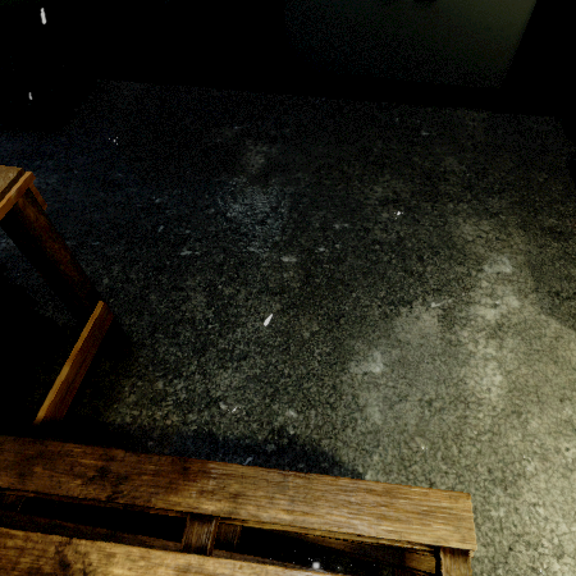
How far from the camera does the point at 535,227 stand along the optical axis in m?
4.05

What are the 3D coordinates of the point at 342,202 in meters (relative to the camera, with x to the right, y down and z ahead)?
(0.58, -0.91, 4.30)

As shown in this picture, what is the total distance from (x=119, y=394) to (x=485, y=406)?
272 cm

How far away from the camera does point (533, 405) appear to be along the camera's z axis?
3.02m

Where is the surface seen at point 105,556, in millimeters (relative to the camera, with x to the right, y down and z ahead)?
(-613, 899, 1453)

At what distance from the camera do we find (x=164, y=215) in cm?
423

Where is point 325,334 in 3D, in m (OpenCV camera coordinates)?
(0.31, 0.38, 3.40)

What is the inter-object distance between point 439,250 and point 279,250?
1546 mm

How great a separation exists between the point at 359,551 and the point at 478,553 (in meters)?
1.19

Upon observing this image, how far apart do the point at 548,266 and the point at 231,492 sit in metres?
3.58

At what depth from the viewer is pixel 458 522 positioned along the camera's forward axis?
1476 mm

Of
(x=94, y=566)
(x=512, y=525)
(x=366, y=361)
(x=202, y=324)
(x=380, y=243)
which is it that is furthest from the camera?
(x=380, y=243)

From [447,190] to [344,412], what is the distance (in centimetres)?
275

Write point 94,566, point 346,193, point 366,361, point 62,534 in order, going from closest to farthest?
point 94,566, point 62,534, point 366,361, point 346,193

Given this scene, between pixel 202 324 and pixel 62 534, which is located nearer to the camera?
pixel 62 534

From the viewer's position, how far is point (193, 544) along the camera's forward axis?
149 centimetres

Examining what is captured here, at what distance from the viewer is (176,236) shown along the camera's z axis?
4062 mm

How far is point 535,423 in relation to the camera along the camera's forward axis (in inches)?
116

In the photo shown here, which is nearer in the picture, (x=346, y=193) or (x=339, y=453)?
(x=339, y=453)

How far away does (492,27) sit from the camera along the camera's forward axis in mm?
4825

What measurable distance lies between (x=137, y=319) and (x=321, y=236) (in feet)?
6.09

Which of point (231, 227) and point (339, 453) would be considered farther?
point (231, 227)

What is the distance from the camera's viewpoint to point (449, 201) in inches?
169
